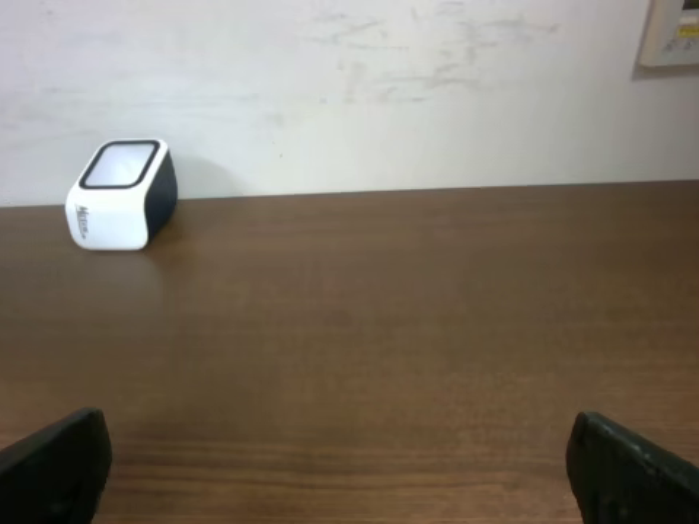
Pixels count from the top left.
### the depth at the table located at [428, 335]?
14.6 inches

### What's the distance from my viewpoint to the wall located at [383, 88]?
21.8 inches

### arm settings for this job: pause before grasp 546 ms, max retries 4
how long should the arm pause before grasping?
it should pause for 546 ms before grasping.

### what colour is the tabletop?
dark brown

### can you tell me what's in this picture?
a small white and dark boxy device sits on a wooden surface against a scuffed white wall, with two dark gripper fingers at the bottom corners and part of a wall fixture at the top right.

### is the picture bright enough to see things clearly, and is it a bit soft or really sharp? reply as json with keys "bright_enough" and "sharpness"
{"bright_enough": true, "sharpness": "a bit soft"}

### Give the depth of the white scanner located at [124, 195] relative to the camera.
19.0 inches

